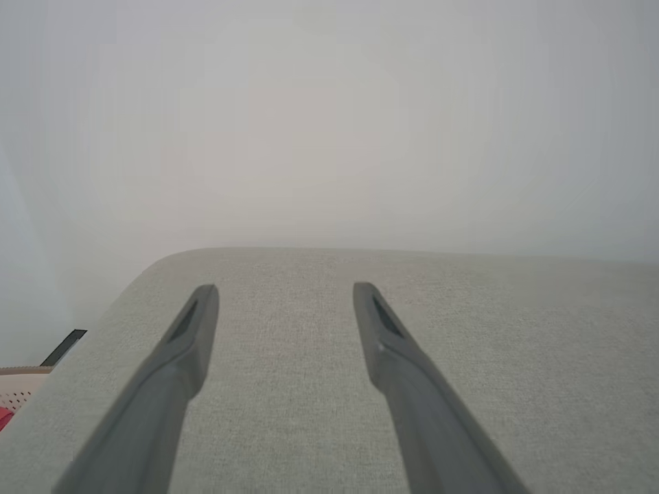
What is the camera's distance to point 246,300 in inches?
13.58

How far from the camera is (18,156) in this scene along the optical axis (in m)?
0.467

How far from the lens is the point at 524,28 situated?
386mm

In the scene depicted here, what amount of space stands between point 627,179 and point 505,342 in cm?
35.5

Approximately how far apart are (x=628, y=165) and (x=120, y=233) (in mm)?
764

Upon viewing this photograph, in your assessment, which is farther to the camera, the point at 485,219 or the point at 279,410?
the point at 485,219

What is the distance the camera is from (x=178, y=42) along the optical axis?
387mm

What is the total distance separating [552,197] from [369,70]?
30.9 cm

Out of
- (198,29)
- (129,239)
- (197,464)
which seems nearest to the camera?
(197,464)

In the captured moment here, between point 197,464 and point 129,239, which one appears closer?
point 197,464

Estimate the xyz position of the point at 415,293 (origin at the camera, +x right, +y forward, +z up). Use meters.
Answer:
(0.085, 0.356, -0.048)

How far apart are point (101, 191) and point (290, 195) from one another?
31.3 centimetres

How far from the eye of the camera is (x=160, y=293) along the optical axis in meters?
0.357

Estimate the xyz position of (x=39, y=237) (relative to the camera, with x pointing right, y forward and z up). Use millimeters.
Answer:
(-536, 542, 17)

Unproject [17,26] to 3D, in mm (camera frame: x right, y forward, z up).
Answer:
(-420, 371, 300)

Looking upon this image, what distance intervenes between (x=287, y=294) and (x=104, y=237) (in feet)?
1.317

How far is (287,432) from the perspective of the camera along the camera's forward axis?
0.230 m

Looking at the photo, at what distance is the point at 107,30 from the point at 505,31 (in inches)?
19.16

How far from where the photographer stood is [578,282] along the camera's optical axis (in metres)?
0.380

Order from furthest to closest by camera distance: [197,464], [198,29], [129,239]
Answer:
[129,239] → [198,29] → [197,464]

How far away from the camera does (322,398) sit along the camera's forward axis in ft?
0.828

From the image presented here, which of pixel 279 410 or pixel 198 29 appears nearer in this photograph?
pixel 279 410

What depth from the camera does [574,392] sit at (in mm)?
263
